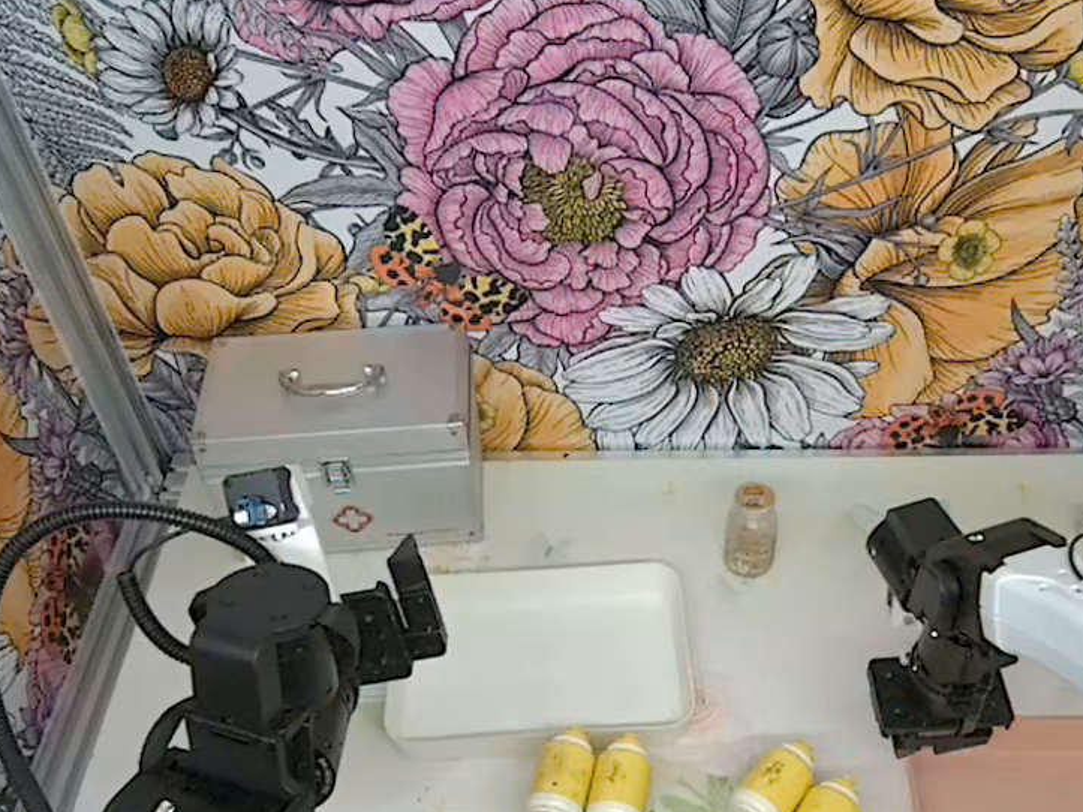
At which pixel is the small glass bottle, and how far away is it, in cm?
(751, 531), 111.6 cm
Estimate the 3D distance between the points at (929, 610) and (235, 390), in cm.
69.2
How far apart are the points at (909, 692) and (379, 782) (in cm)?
45.6
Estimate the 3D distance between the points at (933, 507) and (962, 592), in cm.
12.4
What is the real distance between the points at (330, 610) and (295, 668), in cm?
3.2
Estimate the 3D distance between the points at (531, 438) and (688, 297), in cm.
25.3
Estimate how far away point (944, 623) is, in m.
0.755
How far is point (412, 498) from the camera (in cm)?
111.7
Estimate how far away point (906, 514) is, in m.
0.829
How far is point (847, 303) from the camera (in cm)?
112.6
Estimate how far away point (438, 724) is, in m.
1.018
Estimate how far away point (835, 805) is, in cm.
89.2
